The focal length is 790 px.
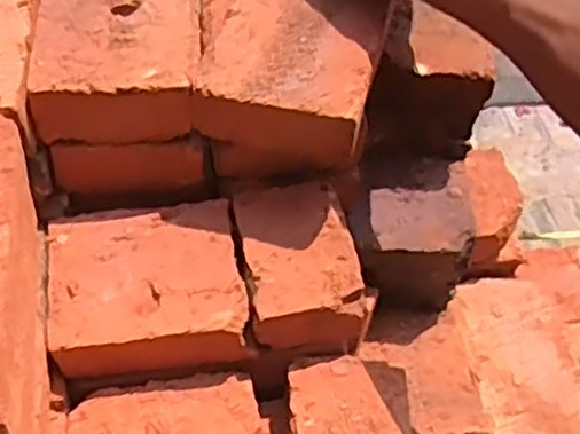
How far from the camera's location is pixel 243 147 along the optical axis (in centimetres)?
50.8

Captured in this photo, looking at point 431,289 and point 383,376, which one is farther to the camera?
point 431,289

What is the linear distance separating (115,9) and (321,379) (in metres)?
0.275

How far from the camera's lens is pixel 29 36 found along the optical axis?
1.590 feet

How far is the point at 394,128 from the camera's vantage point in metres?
0.596

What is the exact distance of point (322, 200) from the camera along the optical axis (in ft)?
1.745

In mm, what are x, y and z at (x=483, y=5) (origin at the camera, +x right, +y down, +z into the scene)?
(100, -110, 415)

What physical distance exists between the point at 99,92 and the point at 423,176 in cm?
27.5

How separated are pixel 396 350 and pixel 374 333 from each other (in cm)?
2.7

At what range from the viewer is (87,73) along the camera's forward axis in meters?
0.470

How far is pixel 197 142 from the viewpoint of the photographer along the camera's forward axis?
513 millimetres

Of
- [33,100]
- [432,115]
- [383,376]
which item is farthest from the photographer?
[432,115]

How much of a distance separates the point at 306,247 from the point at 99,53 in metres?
0.178

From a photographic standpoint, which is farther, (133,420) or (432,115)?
(432,115)

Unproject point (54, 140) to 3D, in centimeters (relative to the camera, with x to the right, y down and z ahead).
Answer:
(-14.7, -4.8, 49.2)

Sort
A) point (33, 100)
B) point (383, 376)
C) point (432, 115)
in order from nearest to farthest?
point (33, 100)
point (383, 376)
point (432, 115)

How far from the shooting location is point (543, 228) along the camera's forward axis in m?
1.870

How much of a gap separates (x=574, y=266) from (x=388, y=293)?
353 millimetres

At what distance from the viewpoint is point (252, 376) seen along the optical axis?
20.60 inches

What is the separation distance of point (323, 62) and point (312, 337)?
0.174 metres

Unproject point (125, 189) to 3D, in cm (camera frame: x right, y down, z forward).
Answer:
(-11.2, -1.9, 53.6)

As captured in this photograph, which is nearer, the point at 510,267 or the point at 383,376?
the point at 383,376

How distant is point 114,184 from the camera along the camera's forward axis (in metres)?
0.529
